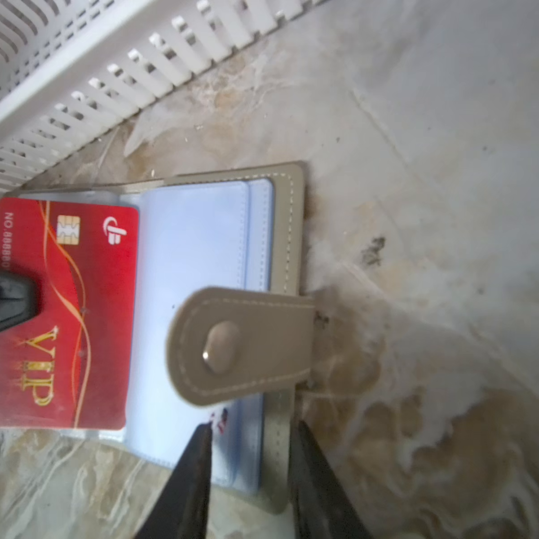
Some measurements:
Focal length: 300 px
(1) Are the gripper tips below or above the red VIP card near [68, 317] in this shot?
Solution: below
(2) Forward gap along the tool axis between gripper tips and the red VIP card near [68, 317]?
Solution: 3.8 cm
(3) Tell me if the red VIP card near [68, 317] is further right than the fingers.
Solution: no
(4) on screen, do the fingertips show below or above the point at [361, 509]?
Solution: above
